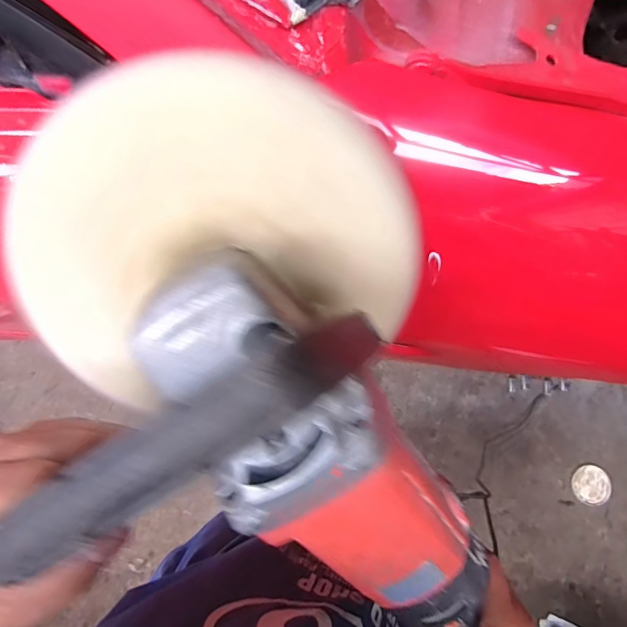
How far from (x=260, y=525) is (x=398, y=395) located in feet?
3.940

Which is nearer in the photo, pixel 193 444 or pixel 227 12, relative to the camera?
pixel 193 444

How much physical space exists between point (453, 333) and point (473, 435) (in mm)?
307

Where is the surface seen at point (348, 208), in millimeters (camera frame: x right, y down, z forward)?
(20, -59, 237)

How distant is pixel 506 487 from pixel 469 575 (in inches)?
44.05

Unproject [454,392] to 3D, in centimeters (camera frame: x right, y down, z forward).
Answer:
(43.4, 24.3, 131.2)

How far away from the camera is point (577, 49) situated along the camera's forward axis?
0.950 ft

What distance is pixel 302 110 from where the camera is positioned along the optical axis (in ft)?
0.701

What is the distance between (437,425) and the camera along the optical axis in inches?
51.03

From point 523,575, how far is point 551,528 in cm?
15.3

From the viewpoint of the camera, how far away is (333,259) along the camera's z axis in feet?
0.823

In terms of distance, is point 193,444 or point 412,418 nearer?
point 193,444

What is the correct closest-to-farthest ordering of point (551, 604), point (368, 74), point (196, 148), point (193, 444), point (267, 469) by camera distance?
1. point (193, 444)
2. point (267, 469)
3. point (196, 148)
4. point (368, 74)
5. point (551, 604)

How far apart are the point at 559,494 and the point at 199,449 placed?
1420 millimetres

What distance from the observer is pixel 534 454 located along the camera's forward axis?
1.246 meters

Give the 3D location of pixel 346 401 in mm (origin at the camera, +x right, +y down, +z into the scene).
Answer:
(15, 40, 198)

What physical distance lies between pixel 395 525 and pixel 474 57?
0.305 m

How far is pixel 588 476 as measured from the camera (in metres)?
1.238

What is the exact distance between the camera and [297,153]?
22.3cm

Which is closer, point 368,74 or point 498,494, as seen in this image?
point 368,74

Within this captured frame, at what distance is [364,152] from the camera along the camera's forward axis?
0.227 meters

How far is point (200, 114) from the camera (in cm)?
21.0

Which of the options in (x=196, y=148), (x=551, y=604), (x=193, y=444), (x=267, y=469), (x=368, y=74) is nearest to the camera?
(x=193, y=444)
